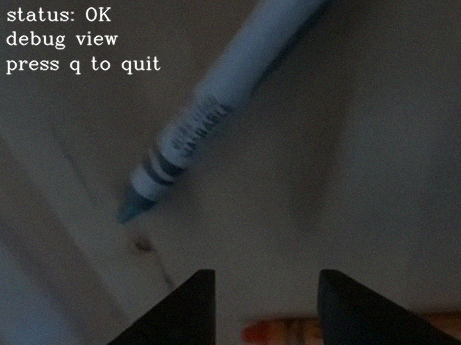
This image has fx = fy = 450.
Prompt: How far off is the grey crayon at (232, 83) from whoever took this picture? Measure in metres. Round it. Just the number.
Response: 0.07

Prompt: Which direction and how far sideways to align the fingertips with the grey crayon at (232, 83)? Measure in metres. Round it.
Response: left by 0.01

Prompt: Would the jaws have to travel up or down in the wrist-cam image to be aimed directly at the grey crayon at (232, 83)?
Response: up

